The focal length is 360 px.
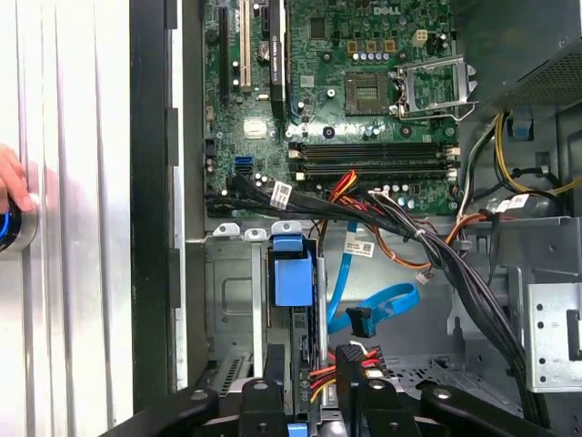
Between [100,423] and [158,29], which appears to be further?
[100,423]

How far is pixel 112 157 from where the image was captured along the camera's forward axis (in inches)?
14.66

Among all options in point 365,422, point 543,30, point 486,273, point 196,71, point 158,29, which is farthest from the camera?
point 196,71

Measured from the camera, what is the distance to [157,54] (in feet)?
0.63

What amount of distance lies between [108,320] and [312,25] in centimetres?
36.0

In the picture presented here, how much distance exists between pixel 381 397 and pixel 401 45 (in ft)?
1.14

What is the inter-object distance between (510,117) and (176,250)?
345mm

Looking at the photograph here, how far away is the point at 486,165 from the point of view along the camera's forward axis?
35.9 cm

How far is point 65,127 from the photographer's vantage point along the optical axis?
372 millimetres

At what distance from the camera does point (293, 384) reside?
0.21m

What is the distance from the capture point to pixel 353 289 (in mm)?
363

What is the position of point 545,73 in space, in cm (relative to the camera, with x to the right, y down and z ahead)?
(18.5, -10.8, 25.8)

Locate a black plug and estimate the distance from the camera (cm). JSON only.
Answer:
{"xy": [362, 322], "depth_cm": 17.5}

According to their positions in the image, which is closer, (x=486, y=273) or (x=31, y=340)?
(x=486, y=273)

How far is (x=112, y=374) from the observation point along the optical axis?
362 mm

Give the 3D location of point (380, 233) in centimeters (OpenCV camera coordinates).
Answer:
(9.1, 1.1, 35.8)

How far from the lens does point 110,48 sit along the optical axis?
37.6 cm

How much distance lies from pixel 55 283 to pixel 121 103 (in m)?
0.20
